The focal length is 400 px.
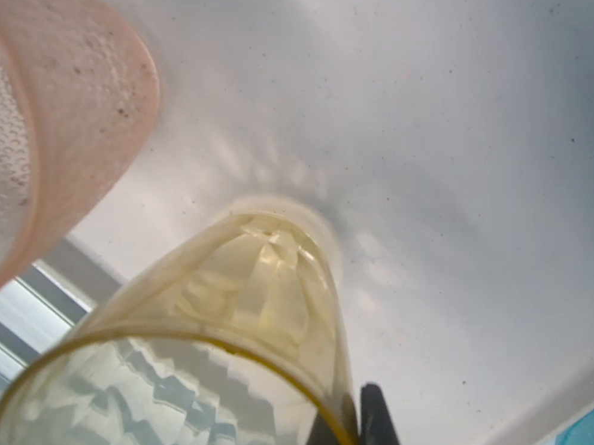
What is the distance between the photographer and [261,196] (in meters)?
0.16

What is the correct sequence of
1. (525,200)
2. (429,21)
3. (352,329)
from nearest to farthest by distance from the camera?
1. (429,21)
2. (525,200)
3. (352,329)

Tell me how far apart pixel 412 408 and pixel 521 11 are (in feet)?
0.54

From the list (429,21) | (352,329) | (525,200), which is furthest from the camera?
(352,329)

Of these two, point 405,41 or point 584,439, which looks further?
point 584,439

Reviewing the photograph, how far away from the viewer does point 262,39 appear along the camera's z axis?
13.8 cm

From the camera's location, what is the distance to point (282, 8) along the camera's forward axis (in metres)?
0.13

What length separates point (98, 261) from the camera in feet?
0.56

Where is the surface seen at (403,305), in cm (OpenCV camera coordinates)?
(4.7, 3.2, 17.2)

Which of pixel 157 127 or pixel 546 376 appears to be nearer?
pixel 157 127

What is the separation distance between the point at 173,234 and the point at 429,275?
106mm

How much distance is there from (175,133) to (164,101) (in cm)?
1.1

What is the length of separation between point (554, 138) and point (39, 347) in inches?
8.78

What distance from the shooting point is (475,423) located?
0.641 feet

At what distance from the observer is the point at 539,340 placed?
0.18 m

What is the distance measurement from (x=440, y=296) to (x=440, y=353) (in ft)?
0.09

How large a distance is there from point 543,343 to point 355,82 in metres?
0.14

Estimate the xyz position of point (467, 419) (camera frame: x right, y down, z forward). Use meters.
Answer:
(0.083, 0.087, 0.195)

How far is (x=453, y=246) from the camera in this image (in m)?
0.16

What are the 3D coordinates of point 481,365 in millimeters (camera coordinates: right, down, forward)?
(85, 60, 182)

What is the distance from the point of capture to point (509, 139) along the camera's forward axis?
0.475ft

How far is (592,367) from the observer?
180 millimetres

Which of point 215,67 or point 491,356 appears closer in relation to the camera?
point 215,67
